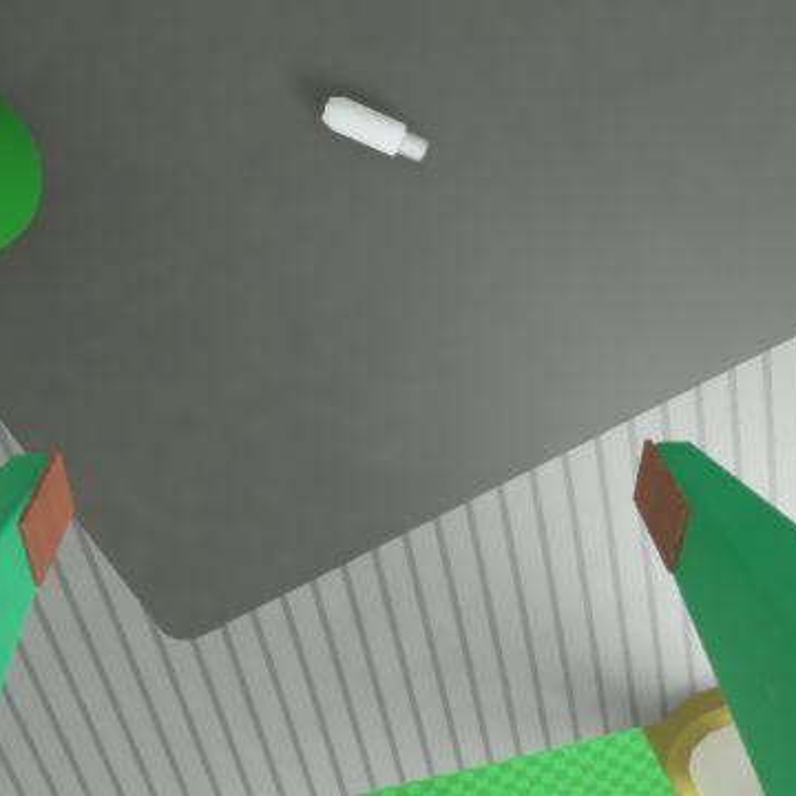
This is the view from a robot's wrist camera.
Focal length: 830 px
How far is the plug at pixel column 372, row 129 from me, looking through this camera? -> roughly 16.0 inches
Tool tip moves 30 inches along its heading. Still short of point column 474, row 337 afterwards? (Y/N) -> N
